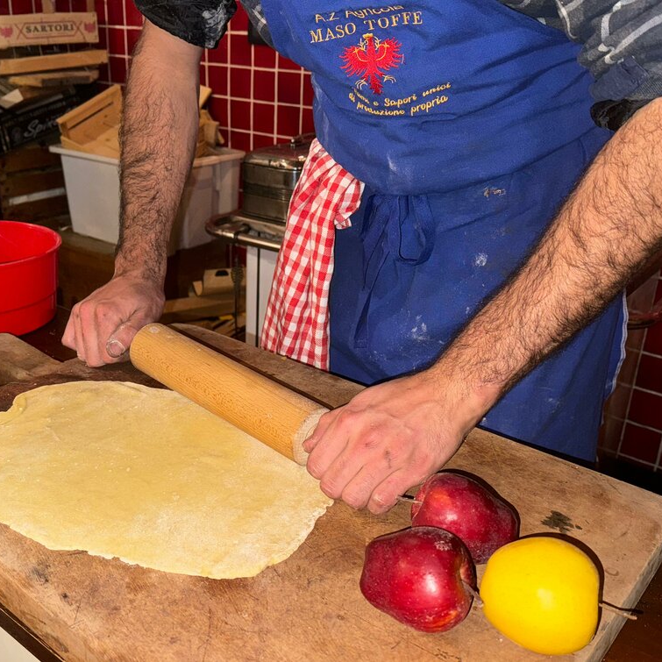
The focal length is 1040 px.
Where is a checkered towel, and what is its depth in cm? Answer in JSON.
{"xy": [309, 260], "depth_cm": 128.2}
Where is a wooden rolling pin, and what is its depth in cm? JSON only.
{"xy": [228, 390], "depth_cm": 103.3}
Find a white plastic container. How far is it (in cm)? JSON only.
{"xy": [104, 195], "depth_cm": 245.0}
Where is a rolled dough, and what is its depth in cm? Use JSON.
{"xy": [138, 480], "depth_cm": 99.3}
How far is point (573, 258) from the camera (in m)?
0.946
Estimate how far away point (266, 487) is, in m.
0.986
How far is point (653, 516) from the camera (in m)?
0.941
